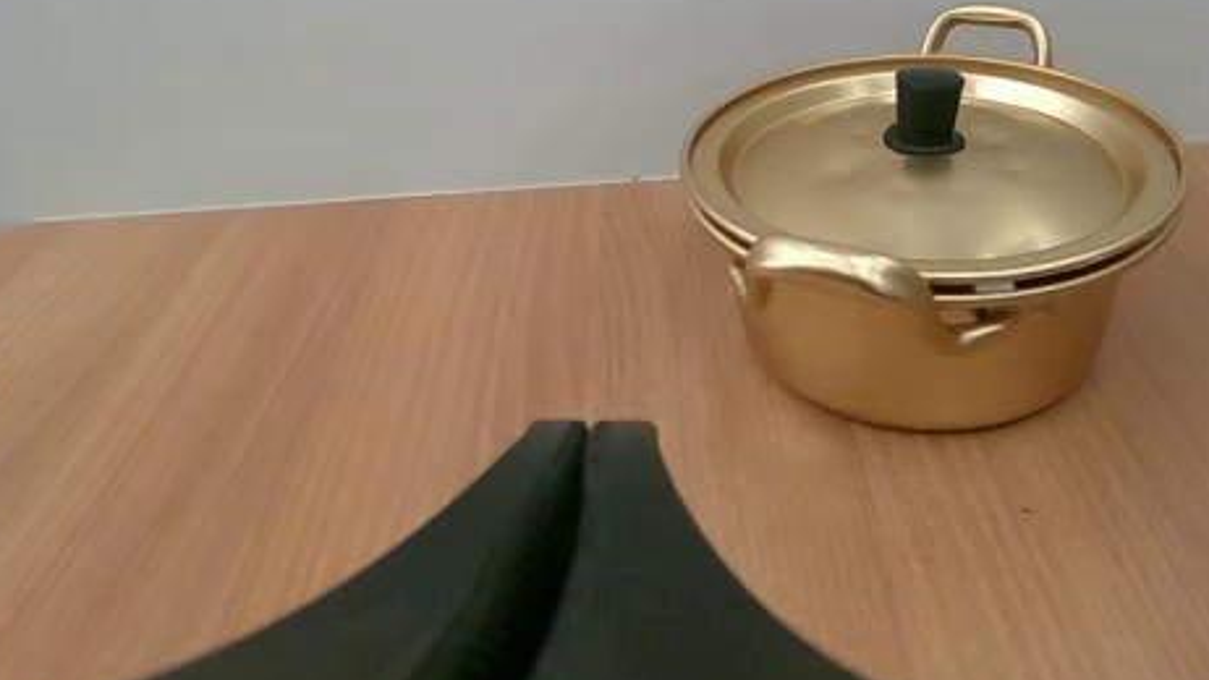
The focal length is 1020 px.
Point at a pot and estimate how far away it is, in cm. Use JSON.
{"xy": [932, 270], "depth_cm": 28.8}
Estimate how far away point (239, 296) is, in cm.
43.5
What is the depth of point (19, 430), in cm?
36.2
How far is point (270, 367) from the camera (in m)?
0.389
